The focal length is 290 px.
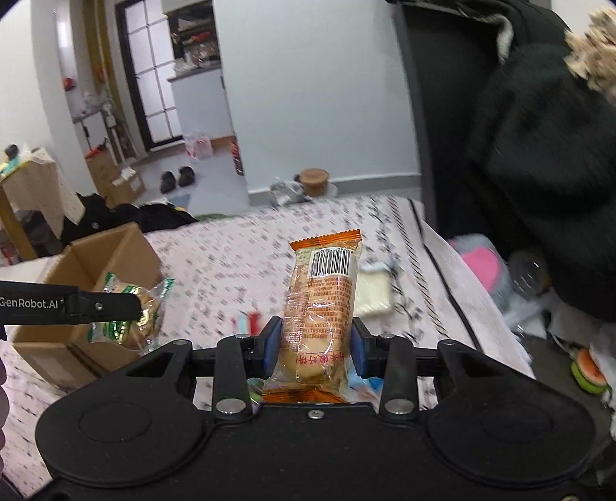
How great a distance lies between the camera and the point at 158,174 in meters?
2.065

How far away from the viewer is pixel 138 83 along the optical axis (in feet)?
7.205

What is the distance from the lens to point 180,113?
2.085 meters

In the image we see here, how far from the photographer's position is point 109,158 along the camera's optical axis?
157.1 cm

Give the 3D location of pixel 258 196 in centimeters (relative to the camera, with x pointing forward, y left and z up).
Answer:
(140.6, 28.8, 29.1)

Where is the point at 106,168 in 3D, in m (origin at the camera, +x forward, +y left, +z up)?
(1.538, 1.458, 0.595)

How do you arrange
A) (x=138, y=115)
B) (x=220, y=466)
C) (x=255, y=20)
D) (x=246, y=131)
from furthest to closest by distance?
(x=138, y=115) > (x=246, y=131) > (x=255, y=20) > (x=220, y=466)

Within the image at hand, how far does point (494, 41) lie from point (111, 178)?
7.147 feet

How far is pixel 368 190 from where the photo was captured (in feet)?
4.657

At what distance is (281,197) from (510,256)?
3.411 feet

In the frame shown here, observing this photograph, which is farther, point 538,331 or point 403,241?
point 403,241

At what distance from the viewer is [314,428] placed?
51 millimetres

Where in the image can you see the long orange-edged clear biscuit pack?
[321,304]

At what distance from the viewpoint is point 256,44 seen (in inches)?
37.90

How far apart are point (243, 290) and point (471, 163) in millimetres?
305

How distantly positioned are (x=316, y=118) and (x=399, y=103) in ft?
1.286

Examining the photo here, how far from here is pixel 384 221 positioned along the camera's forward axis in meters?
0.383

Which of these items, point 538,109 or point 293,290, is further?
point 538,109
